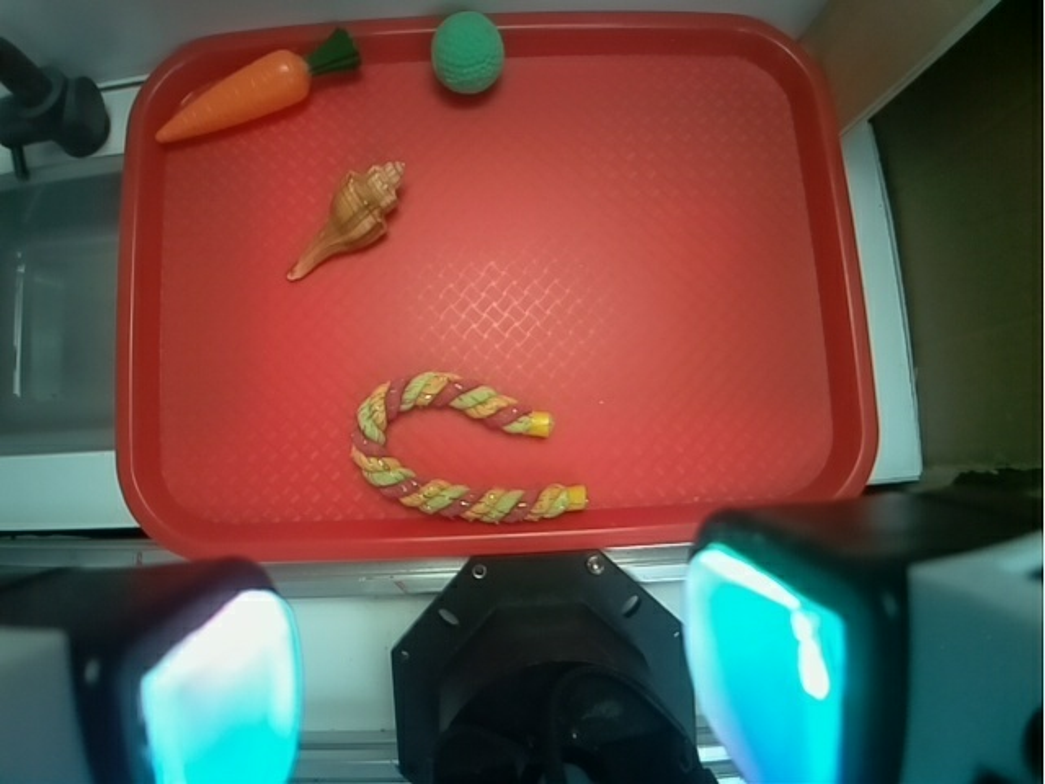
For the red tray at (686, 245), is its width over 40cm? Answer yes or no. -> no
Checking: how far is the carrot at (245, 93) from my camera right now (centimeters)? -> 27.9cm
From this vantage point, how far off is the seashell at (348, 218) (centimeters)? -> 26.7cm
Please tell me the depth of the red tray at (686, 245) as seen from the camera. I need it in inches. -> 11.5in
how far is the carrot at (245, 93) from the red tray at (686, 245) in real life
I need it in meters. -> 0.254m
